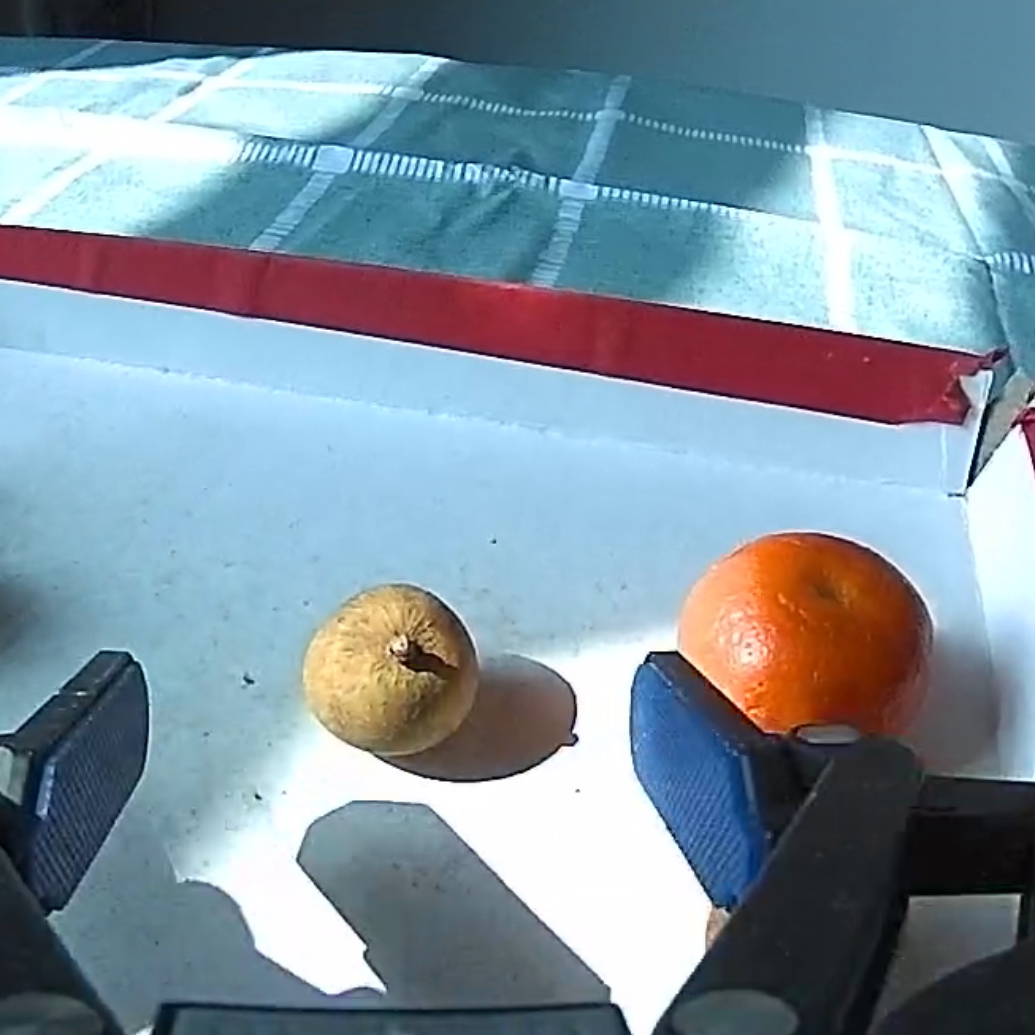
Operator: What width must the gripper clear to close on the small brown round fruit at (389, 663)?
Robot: approx. 2.8 centimetres
